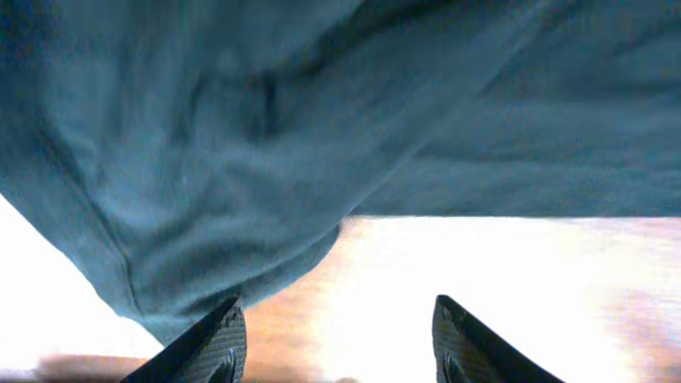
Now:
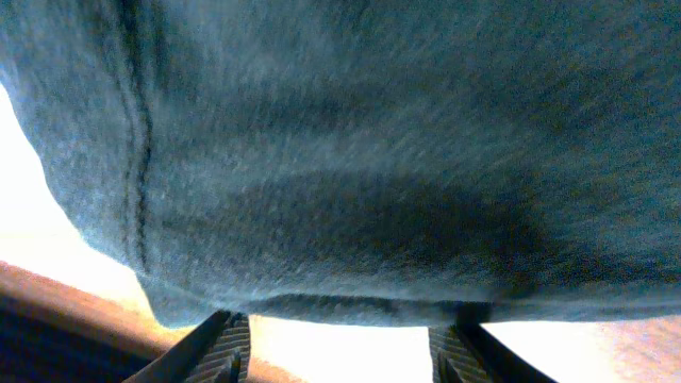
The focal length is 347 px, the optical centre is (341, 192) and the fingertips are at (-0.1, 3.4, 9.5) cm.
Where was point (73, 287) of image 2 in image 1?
[123, 356]
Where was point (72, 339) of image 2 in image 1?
out of view
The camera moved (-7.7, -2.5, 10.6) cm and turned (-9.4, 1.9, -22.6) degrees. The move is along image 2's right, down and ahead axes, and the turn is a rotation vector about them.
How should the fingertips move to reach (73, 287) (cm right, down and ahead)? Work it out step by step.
Match in image 1: (123, 356)
Lens distortion: small
Corrected for the turn = (123, 356) rotated by (9.4, -1.9, 22.6) degrees = (81, 201)
Shift in y = 201 - 287 = -86 px
Pixels from centre = 201 - 192 = 9 px
Depth = (focal length * move down - pixels from centre * move ahead) / shift = (347 * (-2.5) - 9 * 10.6) / (-86) = (-867.5 - 95.4) / (-86) = -962.9 / (-86) = 11.2 cm
Right of the camera: about -8.8 cm
Down from the camera: about 3.1 cm
From the fingertips = (right, down, depth) - fingertips = (-8.8, 3.1, 11.2) - (-0.1, 3.4, 9.5) = (-8.7, -0.3, 1.7) cm
If I closed now, would that point be between the fingertips? no
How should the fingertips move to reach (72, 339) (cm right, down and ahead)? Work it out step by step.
Match in image 1: out of view, so can't triangulate
Estimated depth: about 14.7 cm
Right of the camera: about -11.5 cm
Down from the camera: about 6.4 cm
From the fingertips = (right, down, depth) - fingertips = (-11.5, 6.4, 14.7) - (-0.1, 3.4, 9.5) = (-11.4, 3.0, 5.2) cm
If I closed now, would that point be between the fingertips? no
